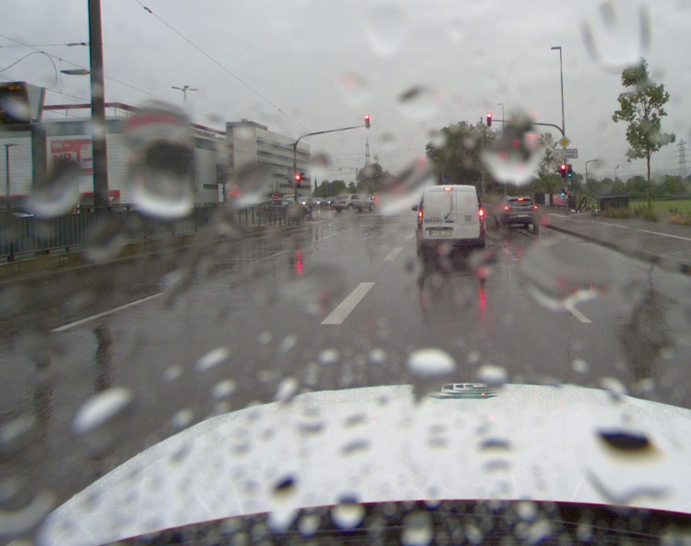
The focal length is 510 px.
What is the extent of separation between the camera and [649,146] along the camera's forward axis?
21992 mm

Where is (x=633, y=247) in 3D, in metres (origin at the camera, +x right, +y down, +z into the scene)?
(7.35, -0.58, 11.80)

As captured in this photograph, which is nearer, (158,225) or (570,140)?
(158,225)

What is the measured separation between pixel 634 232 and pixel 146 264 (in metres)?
14.1

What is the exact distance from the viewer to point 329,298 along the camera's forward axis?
796cm

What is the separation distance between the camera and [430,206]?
39.8 feet

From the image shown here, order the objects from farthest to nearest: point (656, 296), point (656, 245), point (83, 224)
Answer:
point (83, 224) > point (656, 245) > point (656, 296)

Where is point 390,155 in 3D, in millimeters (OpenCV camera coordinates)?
(1135, -2819, 12135)

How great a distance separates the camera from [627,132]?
74.5 feet

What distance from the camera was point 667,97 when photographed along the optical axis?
21193 mm

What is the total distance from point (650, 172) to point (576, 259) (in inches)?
341

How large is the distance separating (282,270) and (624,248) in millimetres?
8523

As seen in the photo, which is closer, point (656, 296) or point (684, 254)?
point (656, 296)

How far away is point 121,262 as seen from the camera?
1337 cm

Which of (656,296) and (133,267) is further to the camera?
(133,267)

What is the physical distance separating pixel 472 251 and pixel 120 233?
29.5 feet

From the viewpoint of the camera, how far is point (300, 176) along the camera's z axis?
3266 cm

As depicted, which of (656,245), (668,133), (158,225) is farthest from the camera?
(668,133)

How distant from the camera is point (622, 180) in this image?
27.8 m

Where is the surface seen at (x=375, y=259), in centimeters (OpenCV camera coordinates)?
(81, -36, 1229)

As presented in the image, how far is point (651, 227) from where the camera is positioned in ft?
52.9

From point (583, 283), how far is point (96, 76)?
2712cm

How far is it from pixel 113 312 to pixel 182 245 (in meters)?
9.18
